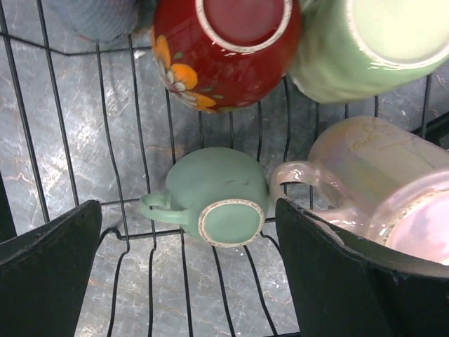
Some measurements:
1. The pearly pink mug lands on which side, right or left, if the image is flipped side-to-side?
left
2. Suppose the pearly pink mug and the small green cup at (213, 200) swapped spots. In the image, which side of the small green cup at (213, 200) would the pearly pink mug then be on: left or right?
left
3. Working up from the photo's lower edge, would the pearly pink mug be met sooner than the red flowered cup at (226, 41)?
yes
